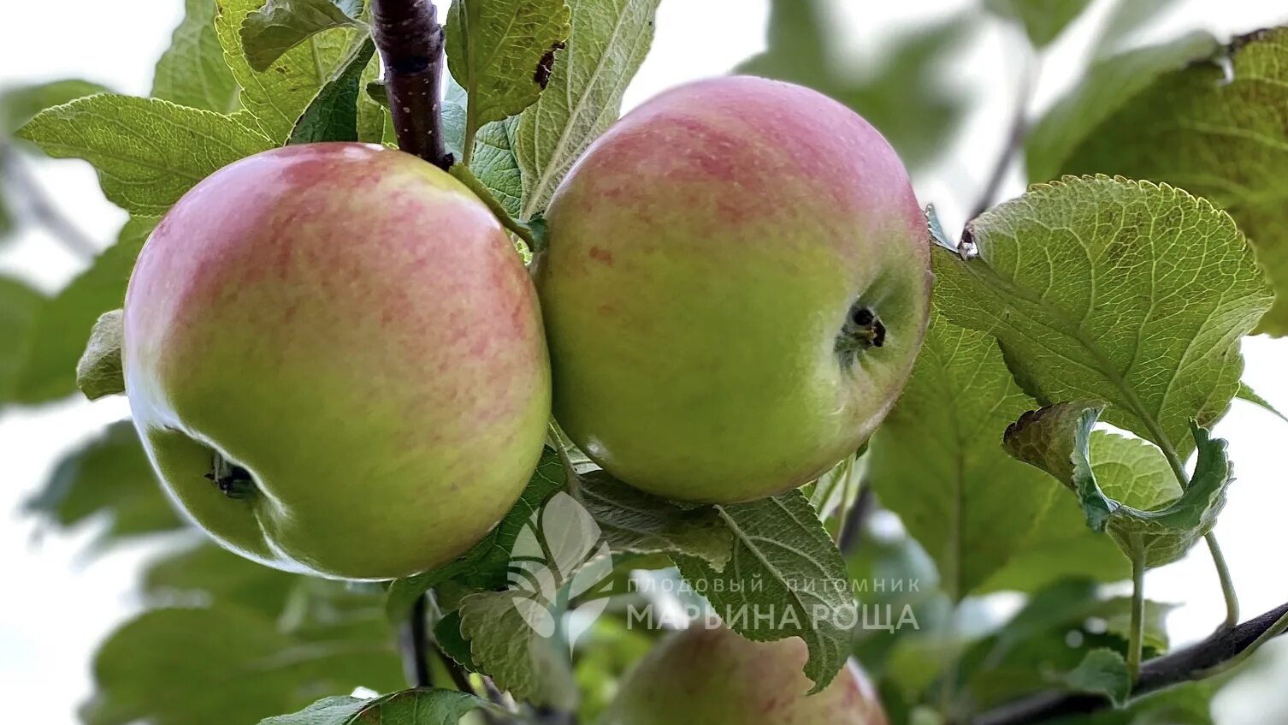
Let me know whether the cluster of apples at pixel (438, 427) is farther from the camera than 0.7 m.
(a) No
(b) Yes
a
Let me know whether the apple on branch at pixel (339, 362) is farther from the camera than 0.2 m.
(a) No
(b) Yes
b
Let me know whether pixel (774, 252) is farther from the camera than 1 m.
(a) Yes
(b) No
b
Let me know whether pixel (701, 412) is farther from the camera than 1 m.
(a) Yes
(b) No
b
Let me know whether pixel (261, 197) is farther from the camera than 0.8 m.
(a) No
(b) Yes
a
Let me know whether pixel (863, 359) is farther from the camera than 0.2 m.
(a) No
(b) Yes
b
